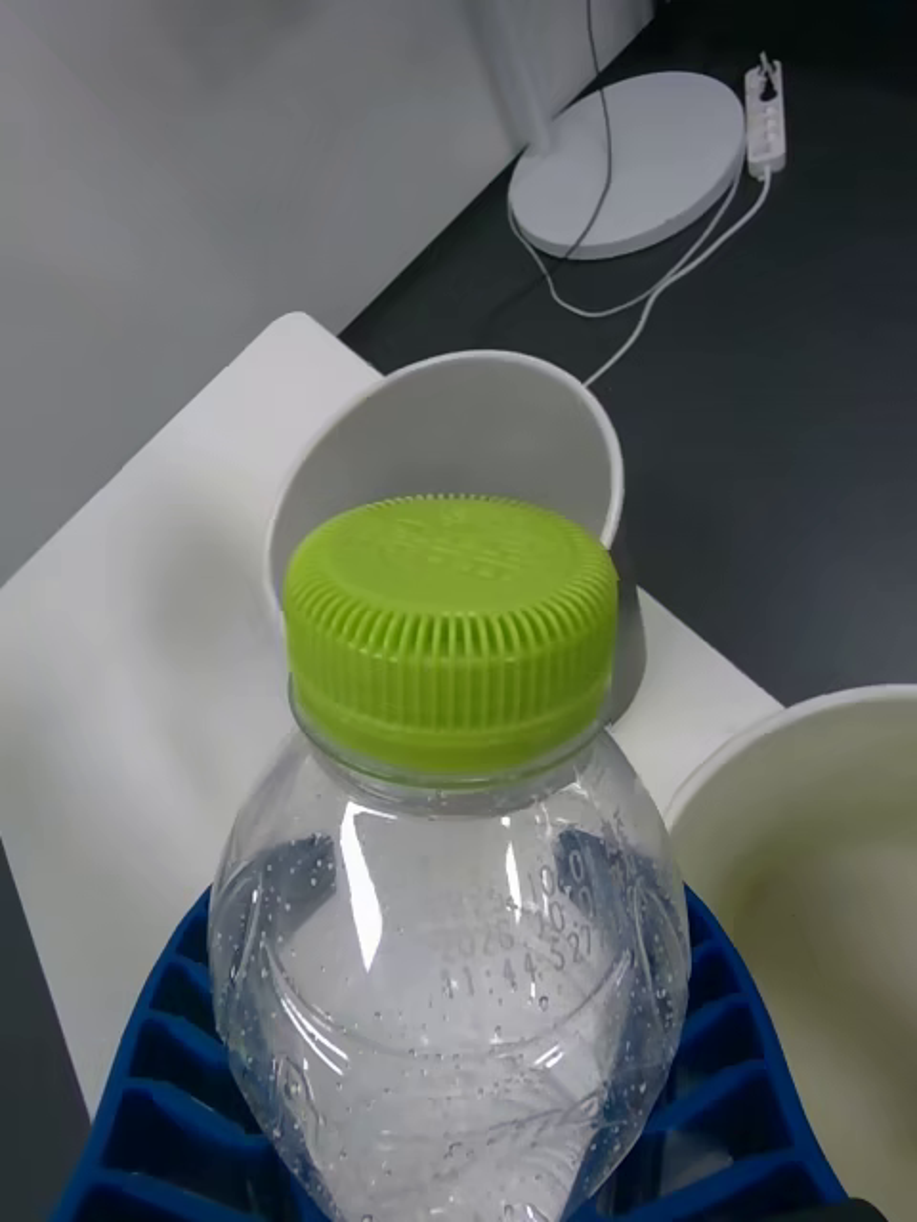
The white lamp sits one hundred seventy-four centimetres from the camera.
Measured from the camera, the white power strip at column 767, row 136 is one hundred sixty-five centimetres away.
